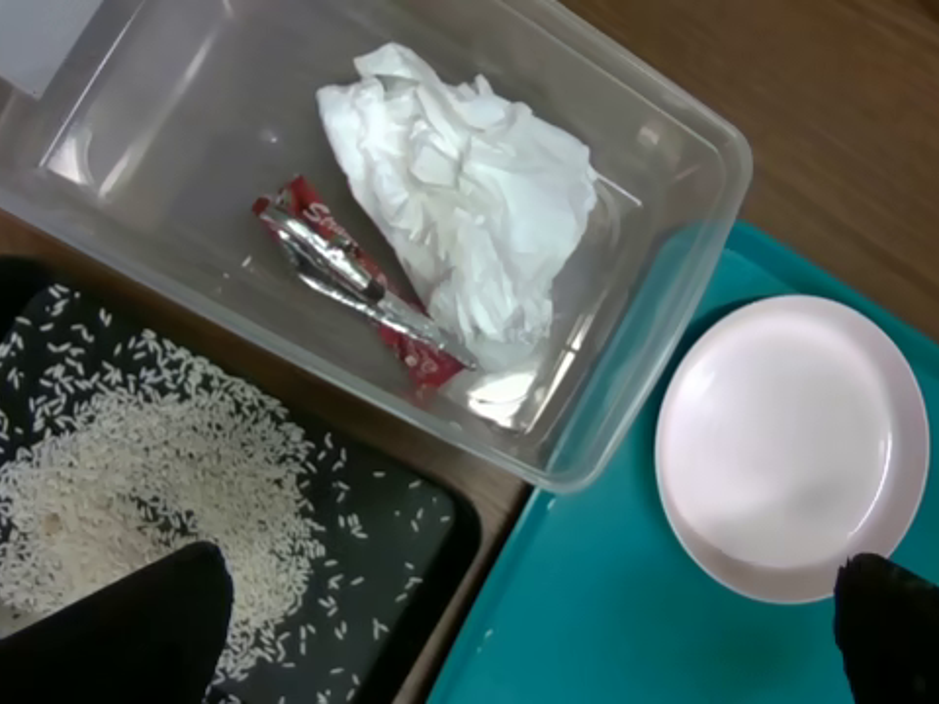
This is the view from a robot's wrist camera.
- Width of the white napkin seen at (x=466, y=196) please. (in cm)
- 11.0 centimetres, roughly.
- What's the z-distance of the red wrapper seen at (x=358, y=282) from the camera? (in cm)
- The camera is 30.1 centimetres from the red wrapper seen at (x=358, y=282).
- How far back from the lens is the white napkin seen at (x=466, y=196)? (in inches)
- I'd say 12.5 inches.
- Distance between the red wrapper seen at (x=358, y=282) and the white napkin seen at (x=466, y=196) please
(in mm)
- Straight line: 69 millimetres.
